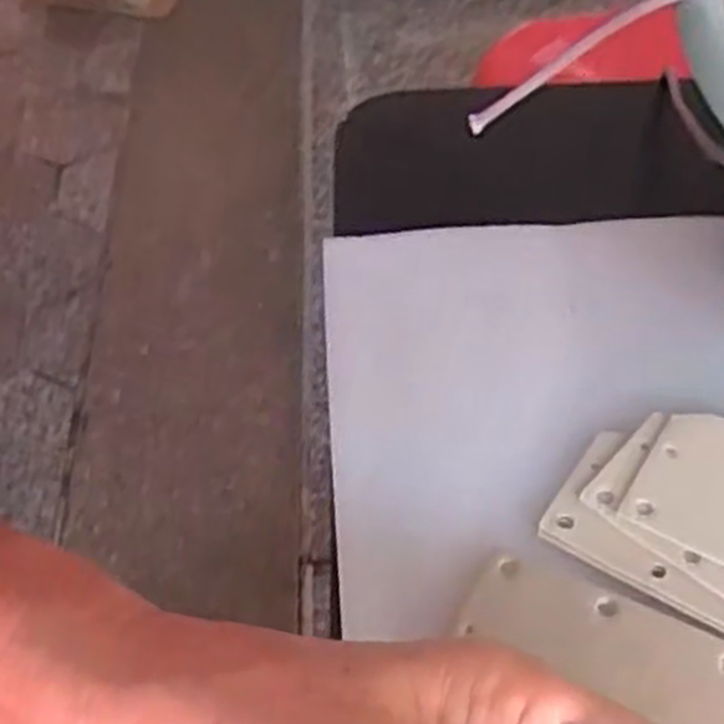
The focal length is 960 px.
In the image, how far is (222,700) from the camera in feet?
0.588

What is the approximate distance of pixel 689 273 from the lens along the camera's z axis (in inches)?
13.70

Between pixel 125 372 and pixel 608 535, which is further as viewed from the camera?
pixel 125 372

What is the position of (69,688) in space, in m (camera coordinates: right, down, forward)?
(-0.062, 0.070, 0.198)

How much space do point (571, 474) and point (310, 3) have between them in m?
1.634

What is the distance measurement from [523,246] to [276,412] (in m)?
0.940

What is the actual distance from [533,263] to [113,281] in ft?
3.700

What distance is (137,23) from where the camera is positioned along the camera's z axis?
1.967 metres

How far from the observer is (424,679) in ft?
0.605

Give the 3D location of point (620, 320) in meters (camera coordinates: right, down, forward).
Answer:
(0.088, -0.013, 0.332)

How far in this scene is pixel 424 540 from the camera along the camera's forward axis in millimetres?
286

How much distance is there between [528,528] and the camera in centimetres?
28.6

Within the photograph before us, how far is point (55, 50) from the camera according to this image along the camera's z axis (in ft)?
6.023

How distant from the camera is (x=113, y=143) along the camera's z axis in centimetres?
165.7

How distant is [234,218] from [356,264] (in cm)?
109.8

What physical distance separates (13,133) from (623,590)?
1.569 meters

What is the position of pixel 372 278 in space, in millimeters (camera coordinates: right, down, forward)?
(4, -29, 360)

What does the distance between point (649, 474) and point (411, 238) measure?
131mm

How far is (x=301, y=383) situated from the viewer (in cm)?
130.5
